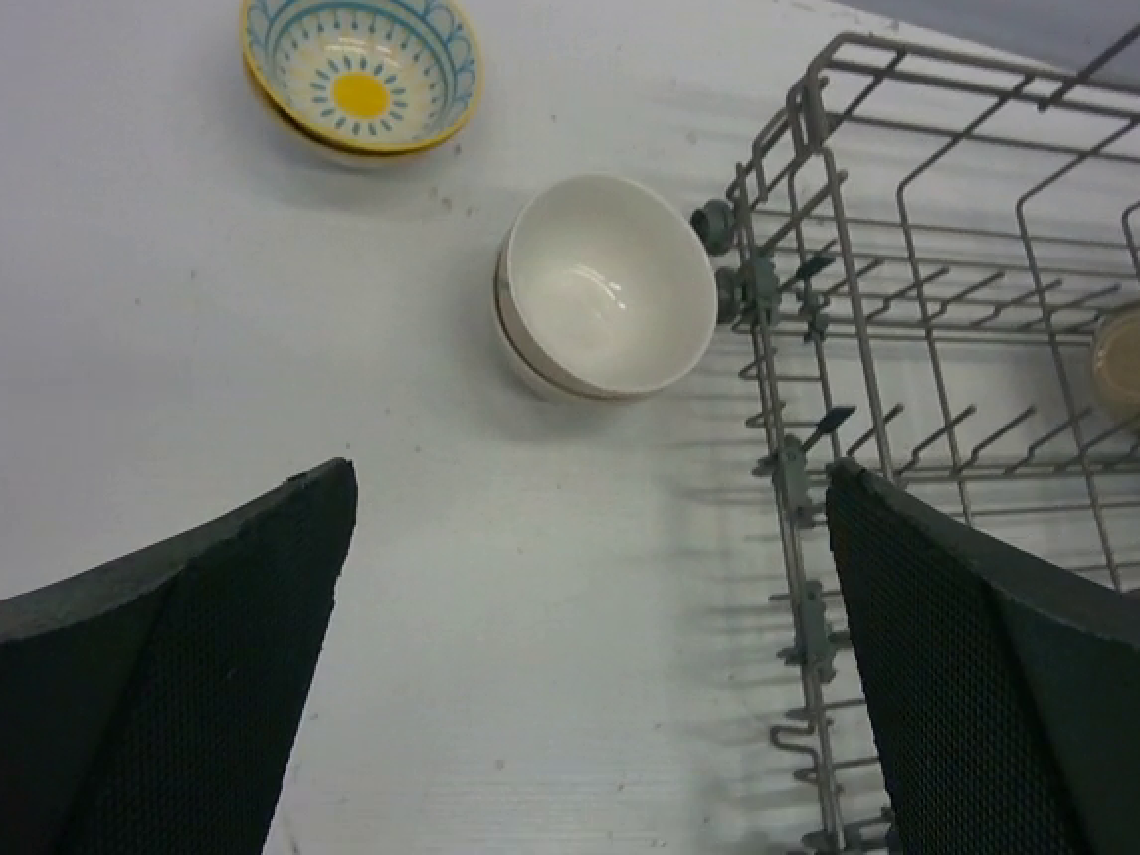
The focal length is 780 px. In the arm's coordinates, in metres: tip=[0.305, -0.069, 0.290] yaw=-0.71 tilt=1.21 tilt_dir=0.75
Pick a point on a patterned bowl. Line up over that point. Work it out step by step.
Patterned bowl: pixel (359, 48)
Going straight down, the gripper lands at: (438, 610)
Gap right in the image ≈ -0.075 m
Gap up in the image ≈ 0.306 m
Image right, in the arm's axes = (cos(yaw), sin(yaw)) = (cos(-0.71), sin(-0.71)) = (0.758, -0.652)
Image up, in the arm's axes = (-sin(yaw), cos(yaw)) = (0.652, 0.758)
Move = gap right · image right + gap up · image up = -0.075 · (0.758, -0.652) + 0.306 · (0.652, 0.758) = (0.143, 0.281) m
Target = tip + move = (0.305, -0.069) + (0.143, 0.281) = (0.448, 0.212) m
Length of the move = √(0.143² + 0.281²) = 0.315 m
Lined up to begin with (within 0.02 m)? 0.315 ≥ 0.02, so no
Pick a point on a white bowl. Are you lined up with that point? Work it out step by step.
White bowl: pixel (605, 279)
Going straight down, the gripper lands at: (438, 610)
Gap right in the image ≈ 0.071 m
Gap up in the image ≈ 0.175 m
Image right, in the arm's axes = (cos(yaw), sin(yaw)) = (cos(-0.71), sin(-0.71)) = (0.758, -0.652)
Image up, in the arm's axes = (-sin(yaw), cos(yaw)) = (0.652, 0.758)
Move = gap right · image right + gap up · image up = 0.071 · (0.758, -0.652) + 0.175 · (0.652, 0.758) = (0.168, 0.086) m
Target = tip + move = (0.305, -0.069) + (0.168, 0.086) = (0.473, 0.017) m
Length of the move = √(0.168² + 0.086²) = 0.189 m
Lined up (within 0.02 m)? 0.189 ≥ 0.02, so no
